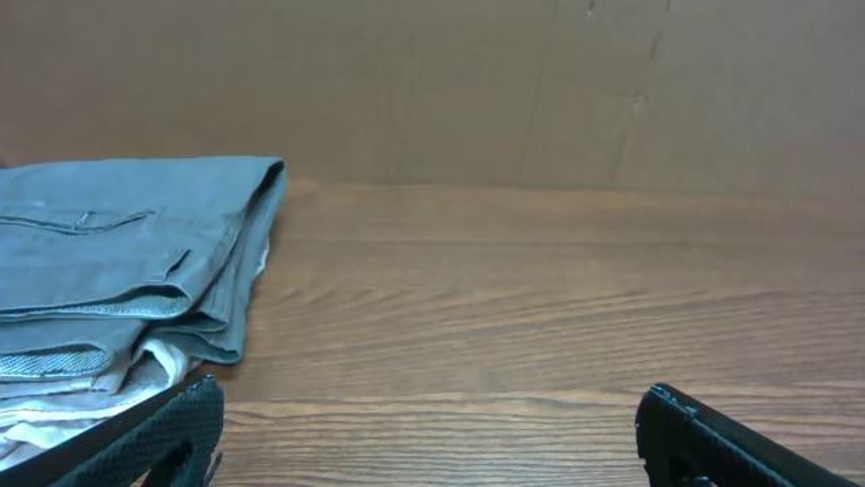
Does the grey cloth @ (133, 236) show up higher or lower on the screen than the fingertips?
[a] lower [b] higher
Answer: b
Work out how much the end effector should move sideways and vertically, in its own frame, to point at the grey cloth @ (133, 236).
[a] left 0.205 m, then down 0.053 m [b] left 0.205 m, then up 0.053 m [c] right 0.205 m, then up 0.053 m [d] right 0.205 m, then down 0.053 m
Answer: a
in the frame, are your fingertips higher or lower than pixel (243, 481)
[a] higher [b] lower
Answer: a
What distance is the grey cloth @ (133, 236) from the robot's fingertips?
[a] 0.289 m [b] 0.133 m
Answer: a
